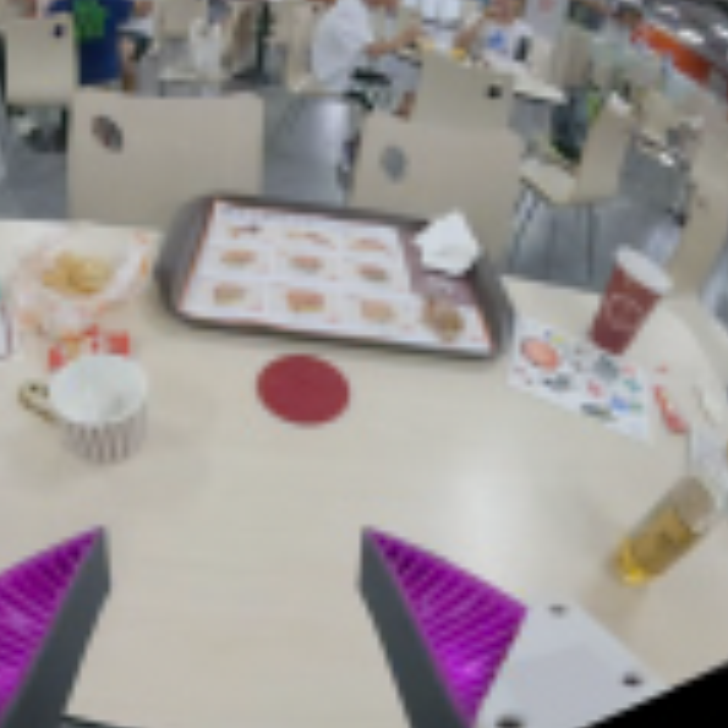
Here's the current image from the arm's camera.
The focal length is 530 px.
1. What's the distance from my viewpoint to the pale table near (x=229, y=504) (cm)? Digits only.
40.7
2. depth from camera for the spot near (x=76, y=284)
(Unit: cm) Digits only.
50.7
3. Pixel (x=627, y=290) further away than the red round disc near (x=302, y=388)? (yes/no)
Yes.
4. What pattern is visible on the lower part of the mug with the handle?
The lower part of the mug is marked with dark vertical stripes.
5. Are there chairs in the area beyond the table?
Yes, there are several pale chairs beyond the table.
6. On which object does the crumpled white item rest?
On the dark grey tray.
